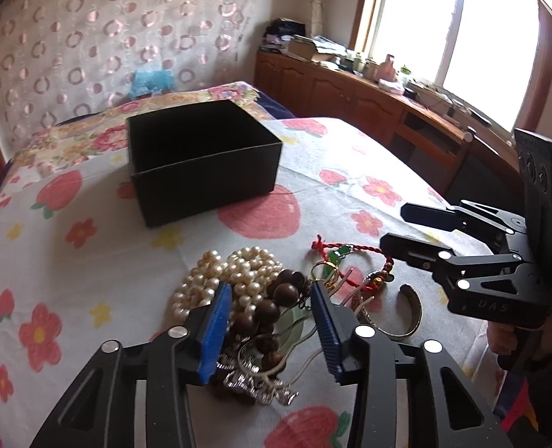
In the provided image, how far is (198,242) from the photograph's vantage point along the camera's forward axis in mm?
180

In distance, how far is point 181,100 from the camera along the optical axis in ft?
3.537

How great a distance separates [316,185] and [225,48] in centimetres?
205.1

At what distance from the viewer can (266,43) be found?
5.607 ft

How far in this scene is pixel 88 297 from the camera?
0.127 metres

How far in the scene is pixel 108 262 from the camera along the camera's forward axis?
0.495 feet

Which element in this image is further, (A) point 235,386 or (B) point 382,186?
(B) point 382,186

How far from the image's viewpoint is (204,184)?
179 millimetres

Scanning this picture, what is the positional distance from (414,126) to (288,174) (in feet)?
3.954

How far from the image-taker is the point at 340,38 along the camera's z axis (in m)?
1.474

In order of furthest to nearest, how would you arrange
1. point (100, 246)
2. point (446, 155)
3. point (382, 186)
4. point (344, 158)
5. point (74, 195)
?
1. point (446, 155)
2. point (344, 158)
3. point (382, 186)
4. point (74, 195)
5. point (100, 246)

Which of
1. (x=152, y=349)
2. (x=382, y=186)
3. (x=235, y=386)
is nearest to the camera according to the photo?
(x=152, y=349)

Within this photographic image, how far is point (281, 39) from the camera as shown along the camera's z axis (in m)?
1.591

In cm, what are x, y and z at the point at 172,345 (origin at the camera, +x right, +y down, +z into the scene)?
(-3.4, 4.0, 6.5)

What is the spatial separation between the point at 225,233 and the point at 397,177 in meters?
0.260

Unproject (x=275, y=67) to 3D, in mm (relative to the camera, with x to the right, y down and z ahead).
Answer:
(-1, -1348, 1698)

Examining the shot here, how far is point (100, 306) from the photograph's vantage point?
0.413 ft

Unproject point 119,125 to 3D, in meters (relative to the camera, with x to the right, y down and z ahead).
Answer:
(-0.745, -0.474, 0.869)

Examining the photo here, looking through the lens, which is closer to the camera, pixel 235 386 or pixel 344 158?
pixel 235 386

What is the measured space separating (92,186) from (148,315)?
0.174 metres

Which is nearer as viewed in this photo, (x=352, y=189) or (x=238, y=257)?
(x=238, y=257)

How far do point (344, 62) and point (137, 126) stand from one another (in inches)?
71.75

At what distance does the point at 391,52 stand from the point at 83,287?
2.133 meters
